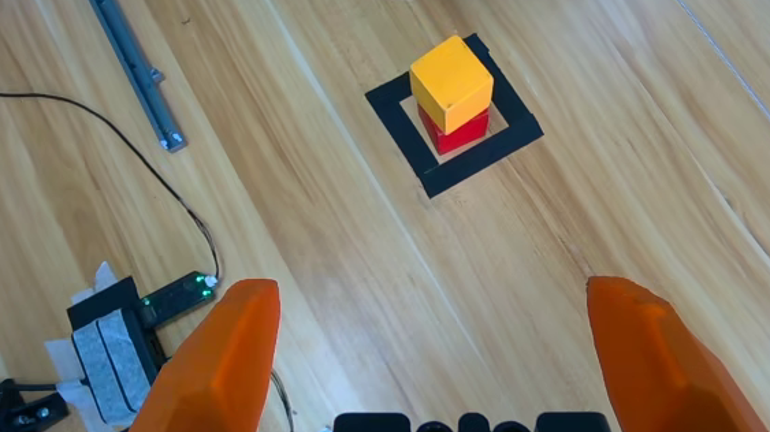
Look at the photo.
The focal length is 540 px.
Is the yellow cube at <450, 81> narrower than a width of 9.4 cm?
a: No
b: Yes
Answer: b: Yes
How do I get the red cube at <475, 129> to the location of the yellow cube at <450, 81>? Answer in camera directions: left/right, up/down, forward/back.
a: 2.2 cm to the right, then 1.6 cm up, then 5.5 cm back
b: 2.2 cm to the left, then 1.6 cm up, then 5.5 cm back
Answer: b: 2.2 cm to the left, then 1.6 cm up, then 5.5 cm back
